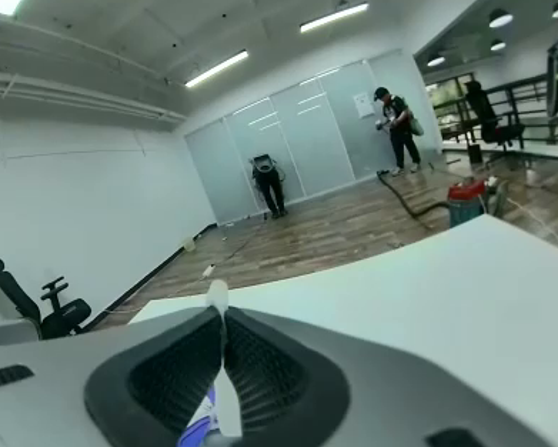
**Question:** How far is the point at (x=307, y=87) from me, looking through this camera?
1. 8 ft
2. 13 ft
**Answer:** 2

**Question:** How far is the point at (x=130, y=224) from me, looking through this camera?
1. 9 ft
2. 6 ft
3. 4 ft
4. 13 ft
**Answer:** 1

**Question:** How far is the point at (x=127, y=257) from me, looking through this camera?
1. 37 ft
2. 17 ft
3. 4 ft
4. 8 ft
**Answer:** 4

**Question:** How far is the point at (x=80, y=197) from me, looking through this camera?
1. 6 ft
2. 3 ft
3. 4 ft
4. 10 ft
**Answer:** 1

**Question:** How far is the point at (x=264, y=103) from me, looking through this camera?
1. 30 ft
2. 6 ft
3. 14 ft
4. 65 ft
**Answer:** 3

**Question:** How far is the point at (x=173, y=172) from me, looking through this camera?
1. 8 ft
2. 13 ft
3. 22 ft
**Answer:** 2

